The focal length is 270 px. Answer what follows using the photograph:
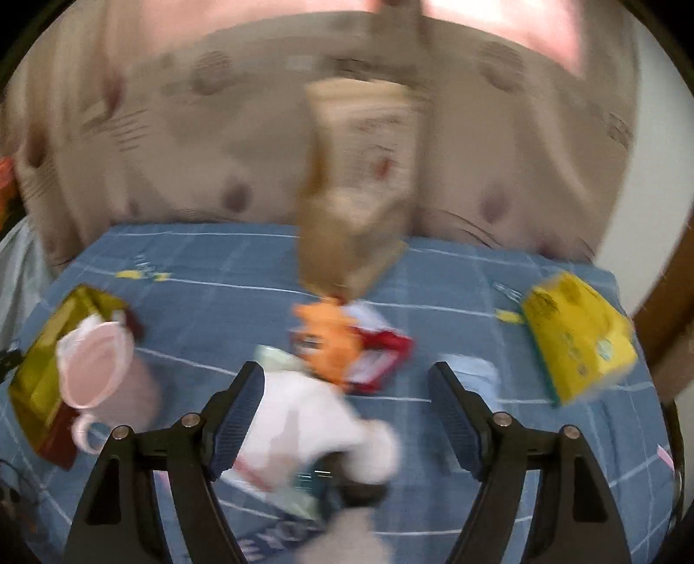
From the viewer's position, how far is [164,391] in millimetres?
218

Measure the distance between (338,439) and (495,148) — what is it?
1.365 feet

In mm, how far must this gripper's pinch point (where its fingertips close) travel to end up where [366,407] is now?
117

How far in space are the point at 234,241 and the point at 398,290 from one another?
0.279 meters

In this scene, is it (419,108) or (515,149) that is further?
(515,149)

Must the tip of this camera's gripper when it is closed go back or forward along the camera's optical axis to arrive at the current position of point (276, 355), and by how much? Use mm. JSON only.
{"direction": "forward", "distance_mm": 108}

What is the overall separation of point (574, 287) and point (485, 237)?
0.212 metres

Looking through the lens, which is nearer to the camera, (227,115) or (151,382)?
(151,382)

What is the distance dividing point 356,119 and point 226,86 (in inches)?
10.45

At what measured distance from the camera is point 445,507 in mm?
152

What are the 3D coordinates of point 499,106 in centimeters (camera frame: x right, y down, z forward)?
(21.8, -26.8, 26.1)

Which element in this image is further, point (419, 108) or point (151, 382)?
point (419, 108)

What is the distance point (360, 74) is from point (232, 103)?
0.660 ft

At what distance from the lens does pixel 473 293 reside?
1.108 feet

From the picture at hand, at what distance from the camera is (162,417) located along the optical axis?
0.647ft

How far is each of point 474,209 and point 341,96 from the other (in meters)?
0.303

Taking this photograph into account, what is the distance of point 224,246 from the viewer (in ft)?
1.338

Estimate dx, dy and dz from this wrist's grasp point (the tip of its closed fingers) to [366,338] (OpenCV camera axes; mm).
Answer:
(17, 3, 109)

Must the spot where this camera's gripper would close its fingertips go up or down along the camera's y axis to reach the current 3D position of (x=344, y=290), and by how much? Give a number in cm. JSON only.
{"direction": "up", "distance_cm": 4.1}

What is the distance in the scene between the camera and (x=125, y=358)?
0.528ft

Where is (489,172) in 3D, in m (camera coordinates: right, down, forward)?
(0.224, -0.190, 0.342)

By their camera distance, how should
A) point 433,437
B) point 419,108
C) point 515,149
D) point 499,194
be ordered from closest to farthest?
point 433,437, point 419,108, point 515,149, point 499,194

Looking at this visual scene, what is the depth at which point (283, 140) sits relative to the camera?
14.07 inches

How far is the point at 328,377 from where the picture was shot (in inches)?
7.64

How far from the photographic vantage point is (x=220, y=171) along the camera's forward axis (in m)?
0.399

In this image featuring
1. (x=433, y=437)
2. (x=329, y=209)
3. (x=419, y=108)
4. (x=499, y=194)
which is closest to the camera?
(x=433, y=437)

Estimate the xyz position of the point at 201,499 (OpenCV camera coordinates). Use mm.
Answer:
(-34, 48, 42)
